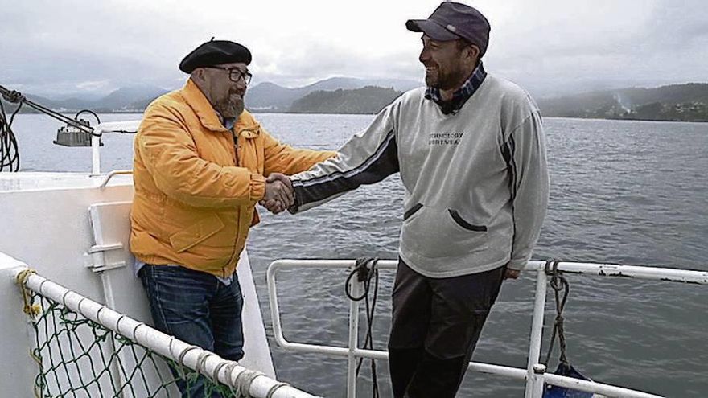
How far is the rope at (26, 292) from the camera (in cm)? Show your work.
Opposite edges: (25, 269), (32, 318)
Actual span ≈ 13.0 cm
Span in pixels = √((32 − 25)² + (318 − 269)²) = 49 px
Focal length ≈ 620 px
Distance from the camera = focal length × actual span / span in pixels = 620 × 13.0 / 49 = 164.5 cm
